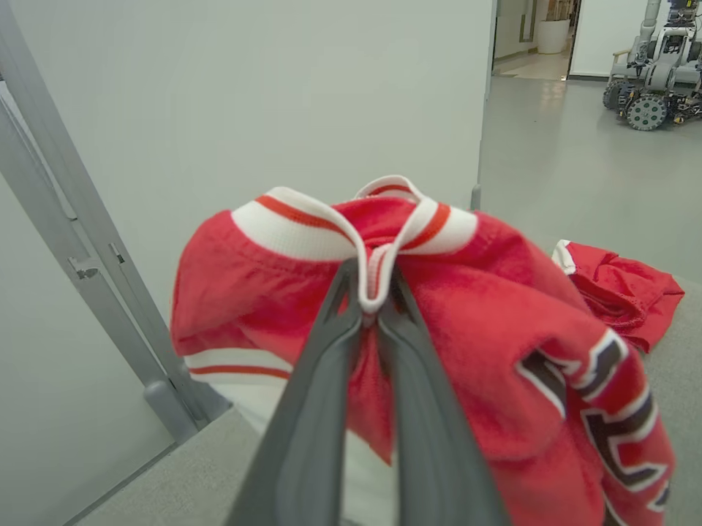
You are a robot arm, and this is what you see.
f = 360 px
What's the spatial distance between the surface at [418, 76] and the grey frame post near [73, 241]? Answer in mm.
709

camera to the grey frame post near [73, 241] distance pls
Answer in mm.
465

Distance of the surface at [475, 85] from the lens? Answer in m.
0.91

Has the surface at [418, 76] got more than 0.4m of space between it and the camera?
yes

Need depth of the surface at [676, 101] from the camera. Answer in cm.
247

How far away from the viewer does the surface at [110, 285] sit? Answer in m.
0.51

